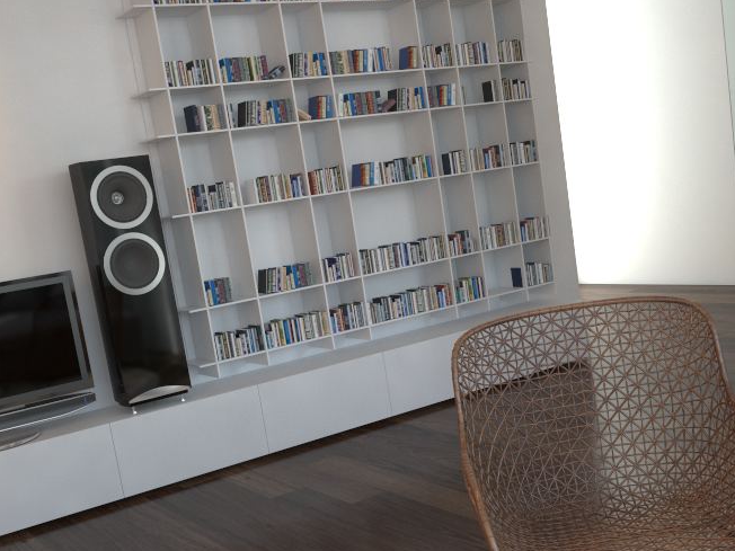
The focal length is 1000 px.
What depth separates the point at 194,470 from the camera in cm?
407

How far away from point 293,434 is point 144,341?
0.77 meters

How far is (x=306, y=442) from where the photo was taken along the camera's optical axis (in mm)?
4345

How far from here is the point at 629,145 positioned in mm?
7684

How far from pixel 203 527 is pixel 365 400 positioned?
48.4 inches

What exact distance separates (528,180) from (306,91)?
4.35ft

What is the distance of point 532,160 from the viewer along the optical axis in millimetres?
5216

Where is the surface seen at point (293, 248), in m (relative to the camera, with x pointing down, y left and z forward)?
(-0.12, 0.35, 4.72)

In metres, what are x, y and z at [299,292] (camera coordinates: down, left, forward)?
(0.08, 0.32, 4.73)

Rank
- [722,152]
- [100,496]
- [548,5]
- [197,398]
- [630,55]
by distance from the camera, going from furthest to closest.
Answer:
1. [548,5]
2. [630,55]
3. [722,152]
4. [197,398]
5. [100,496]

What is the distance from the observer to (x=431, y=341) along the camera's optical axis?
15.4 feet

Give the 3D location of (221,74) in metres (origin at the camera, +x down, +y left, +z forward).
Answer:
(-0.84, 0.61, 4.31)

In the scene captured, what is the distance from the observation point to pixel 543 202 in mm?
5256

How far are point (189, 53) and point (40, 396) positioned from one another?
161 cm

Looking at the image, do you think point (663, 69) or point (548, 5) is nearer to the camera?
point (663, 69)

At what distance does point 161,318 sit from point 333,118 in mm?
1228

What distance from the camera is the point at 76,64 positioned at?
165 inches

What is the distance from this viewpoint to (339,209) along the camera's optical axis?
4.70m

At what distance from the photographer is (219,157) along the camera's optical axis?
14.5 ft

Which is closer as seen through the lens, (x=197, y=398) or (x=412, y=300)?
(x=197, y=398)

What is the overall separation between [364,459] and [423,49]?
204 cm

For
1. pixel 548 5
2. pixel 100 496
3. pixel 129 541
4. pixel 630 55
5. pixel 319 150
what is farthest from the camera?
pixel 548 5

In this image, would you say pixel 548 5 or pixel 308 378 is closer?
pixel 308 378
